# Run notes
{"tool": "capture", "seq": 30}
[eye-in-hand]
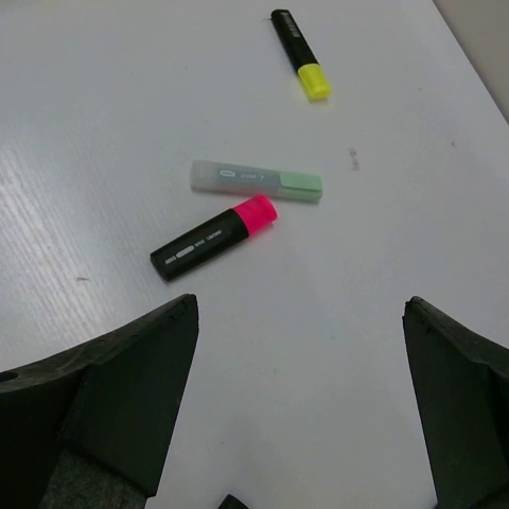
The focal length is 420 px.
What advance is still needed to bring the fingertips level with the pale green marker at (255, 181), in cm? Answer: 18.8 centimetres
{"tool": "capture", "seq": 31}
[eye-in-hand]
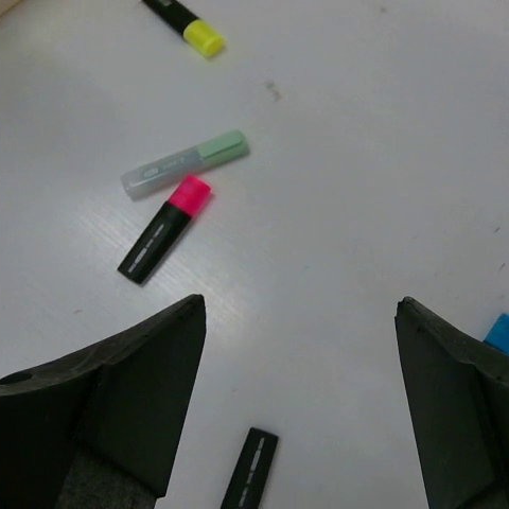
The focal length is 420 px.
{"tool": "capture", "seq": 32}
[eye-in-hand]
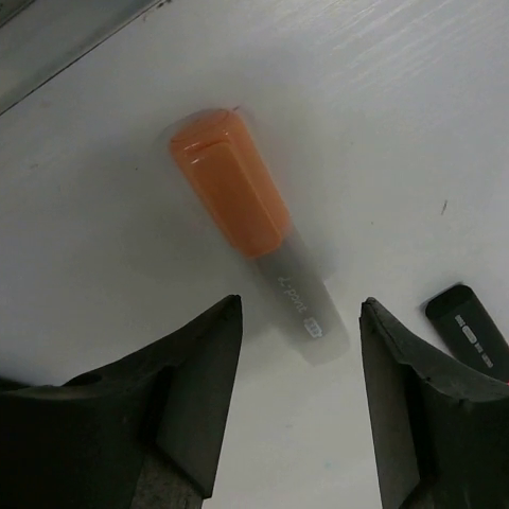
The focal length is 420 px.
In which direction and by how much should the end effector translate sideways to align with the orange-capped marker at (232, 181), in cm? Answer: 1.9 centimetres to the left
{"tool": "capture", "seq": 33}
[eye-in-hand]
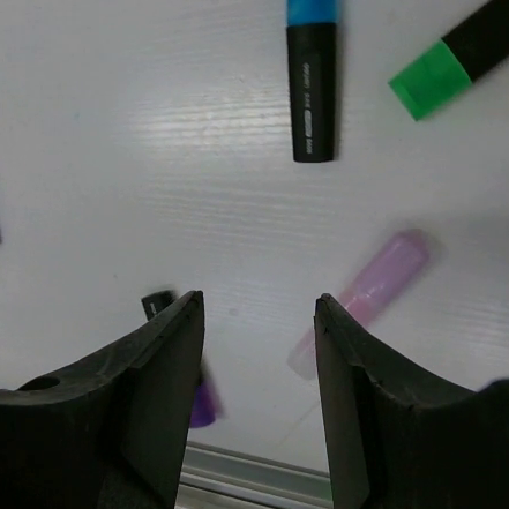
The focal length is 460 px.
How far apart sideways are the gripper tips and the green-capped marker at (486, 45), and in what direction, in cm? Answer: 10.4 centimetres to the right
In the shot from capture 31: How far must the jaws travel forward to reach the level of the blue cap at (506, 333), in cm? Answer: 9.7 centimetres
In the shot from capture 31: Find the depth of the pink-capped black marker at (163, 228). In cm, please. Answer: 35.5 centimetres
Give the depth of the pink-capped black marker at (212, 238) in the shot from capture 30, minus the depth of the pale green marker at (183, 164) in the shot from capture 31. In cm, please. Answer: -6.3 centimetres
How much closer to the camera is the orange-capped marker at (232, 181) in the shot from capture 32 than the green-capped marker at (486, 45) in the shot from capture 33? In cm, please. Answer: 8.8 centimetres
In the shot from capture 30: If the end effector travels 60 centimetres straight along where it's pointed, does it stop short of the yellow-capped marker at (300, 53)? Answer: no
